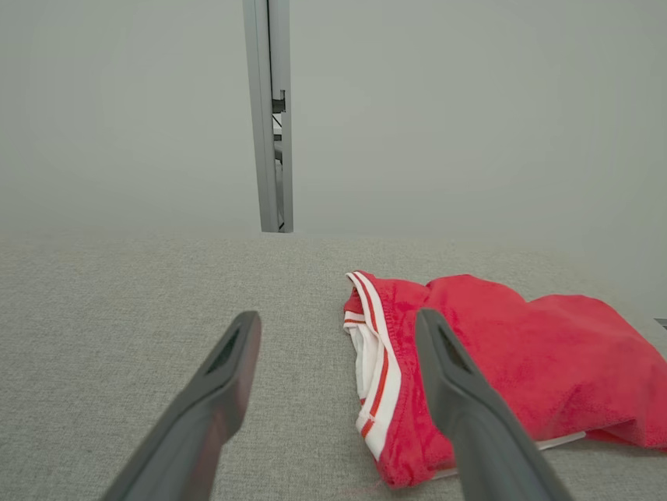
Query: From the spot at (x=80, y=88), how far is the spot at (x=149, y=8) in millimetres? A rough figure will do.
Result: approx. 153 mm
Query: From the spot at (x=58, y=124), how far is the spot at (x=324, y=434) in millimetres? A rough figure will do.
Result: approx. 600 mm
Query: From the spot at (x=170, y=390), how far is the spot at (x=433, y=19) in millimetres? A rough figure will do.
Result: approx. 527 mm
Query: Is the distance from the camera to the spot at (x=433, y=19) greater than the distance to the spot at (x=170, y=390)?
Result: yes
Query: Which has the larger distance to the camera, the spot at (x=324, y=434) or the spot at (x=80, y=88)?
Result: the spot at (x=80, y=88)
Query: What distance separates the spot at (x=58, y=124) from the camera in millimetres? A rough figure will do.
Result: approx. 553 mm
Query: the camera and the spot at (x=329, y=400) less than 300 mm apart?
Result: yes
